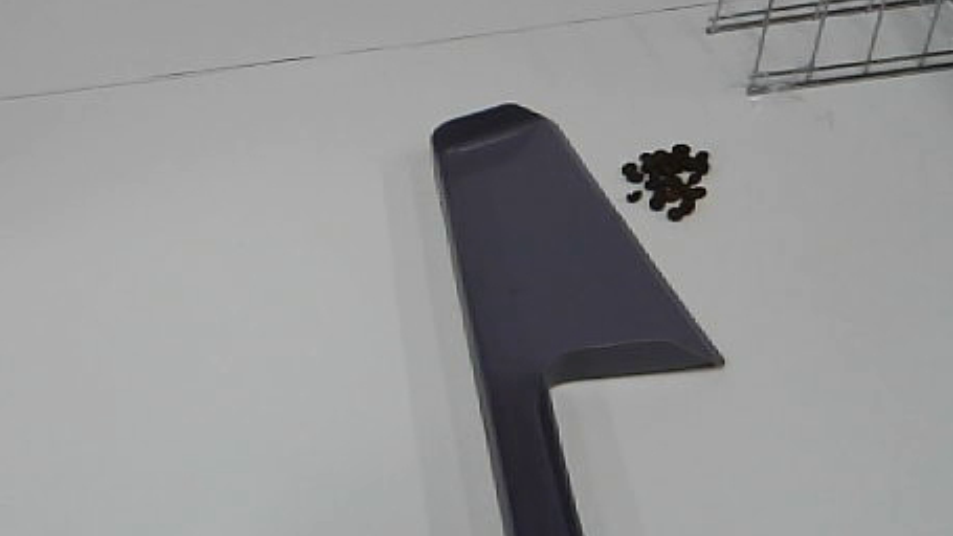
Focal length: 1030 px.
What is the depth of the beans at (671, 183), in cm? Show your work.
Physical size ≈ 3.8 cm
Endpoints: (629, 183), (700, 183)
Size in pixels = 700 - 629 = 71 px
Distance from the camera = focal length * physical size / size in pixels = 1030 * 3.8 / 71 = 55.1 cm
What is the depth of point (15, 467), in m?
0.467
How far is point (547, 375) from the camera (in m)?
0.476
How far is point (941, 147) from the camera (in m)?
0.573
